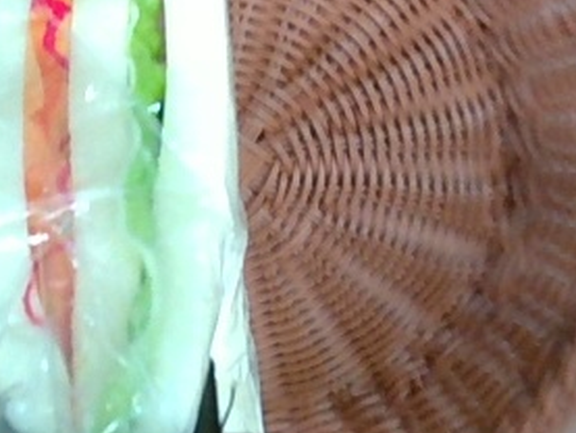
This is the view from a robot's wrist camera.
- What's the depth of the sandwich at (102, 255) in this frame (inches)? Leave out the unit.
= 5.0
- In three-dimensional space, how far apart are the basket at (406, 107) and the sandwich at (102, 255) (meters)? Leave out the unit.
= 0.198
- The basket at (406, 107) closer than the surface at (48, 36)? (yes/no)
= no
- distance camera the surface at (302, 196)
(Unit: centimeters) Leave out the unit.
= 31.4
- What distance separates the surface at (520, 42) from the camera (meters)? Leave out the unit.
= 0.290
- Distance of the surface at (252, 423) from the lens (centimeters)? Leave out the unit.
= 15.1
